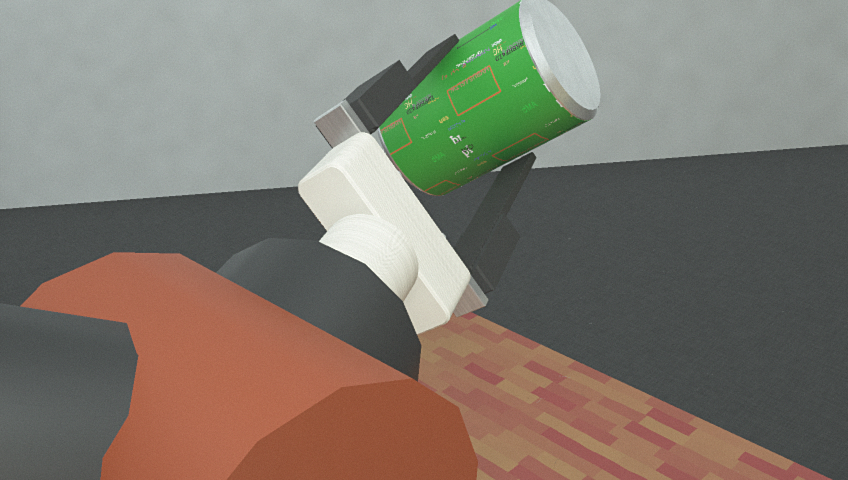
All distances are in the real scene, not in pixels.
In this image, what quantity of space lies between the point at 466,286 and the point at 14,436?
0.716 feet

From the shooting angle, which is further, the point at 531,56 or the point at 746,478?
the point at 746,478

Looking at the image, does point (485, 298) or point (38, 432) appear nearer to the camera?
point (38, 432)

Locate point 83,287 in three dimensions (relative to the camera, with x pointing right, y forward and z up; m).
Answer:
(-0.101, 0.256, -0.014)

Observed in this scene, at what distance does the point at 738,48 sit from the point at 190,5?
1603 mm

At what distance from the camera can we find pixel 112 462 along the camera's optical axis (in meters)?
0.20

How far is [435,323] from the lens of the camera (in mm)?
362

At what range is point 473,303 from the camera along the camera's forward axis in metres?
0.39

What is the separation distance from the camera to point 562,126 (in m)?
0.46

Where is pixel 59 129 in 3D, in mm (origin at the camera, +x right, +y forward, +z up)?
(-1145, 2712, 347)

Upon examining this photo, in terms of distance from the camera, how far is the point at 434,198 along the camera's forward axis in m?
2.58

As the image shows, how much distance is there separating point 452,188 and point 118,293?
279 millimetres

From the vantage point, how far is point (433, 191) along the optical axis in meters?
0.50

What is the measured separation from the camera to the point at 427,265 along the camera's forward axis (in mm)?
359

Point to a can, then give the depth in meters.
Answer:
(493, 99), 0.449 meters

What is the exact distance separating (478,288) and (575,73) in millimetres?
141

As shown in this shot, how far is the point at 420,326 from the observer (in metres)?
0.37

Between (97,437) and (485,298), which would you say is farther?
(485,298)
